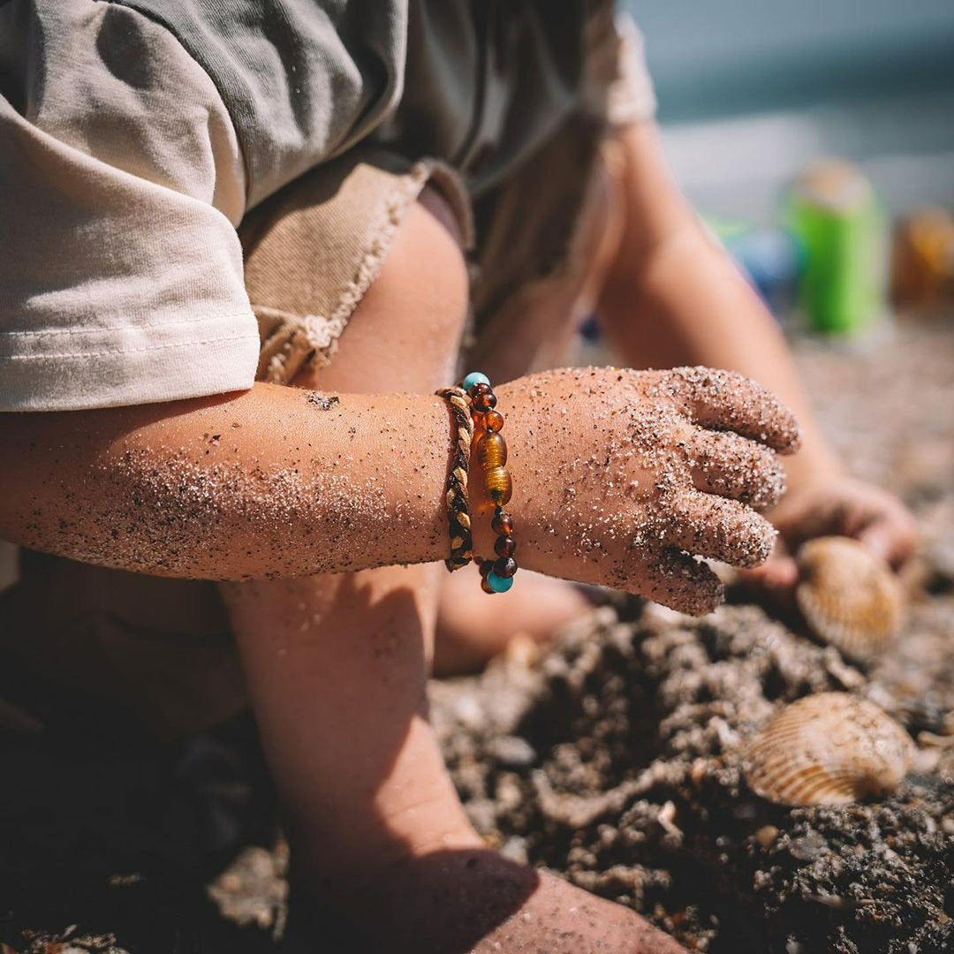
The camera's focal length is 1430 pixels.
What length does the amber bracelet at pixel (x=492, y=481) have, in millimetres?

around 49 mm

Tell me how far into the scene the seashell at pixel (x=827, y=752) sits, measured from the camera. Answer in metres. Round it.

0.35 m or so.

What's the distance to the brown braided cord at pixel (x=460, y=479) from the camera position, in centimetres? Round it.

Roughly 32 cm from the viewpoint.

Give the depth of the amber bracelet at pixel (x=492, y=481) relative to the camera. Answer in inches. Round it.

Its depth is about 12 in.

